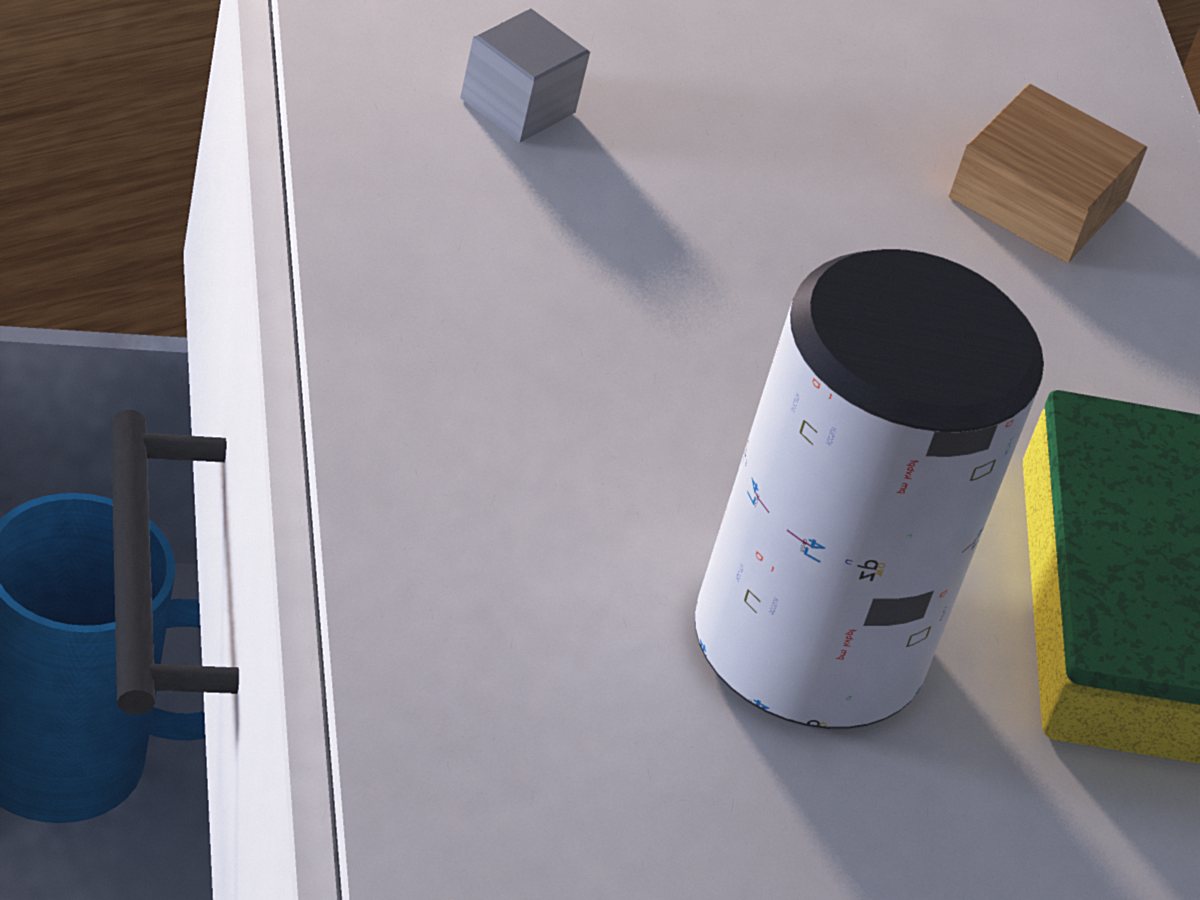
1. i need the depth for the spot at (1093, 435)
around 98.8 cm
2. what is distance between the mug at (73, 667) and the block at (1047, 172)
around 37.4 cm
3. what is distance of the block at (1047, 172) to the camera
around 108.4 cm
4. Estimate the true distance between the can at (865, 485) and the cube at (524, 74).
around 25.6 cm
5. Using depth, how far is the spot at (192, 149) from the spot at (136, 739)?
around 58.2 cm
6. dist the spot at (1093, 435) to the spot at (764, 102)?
around 19.3 cm
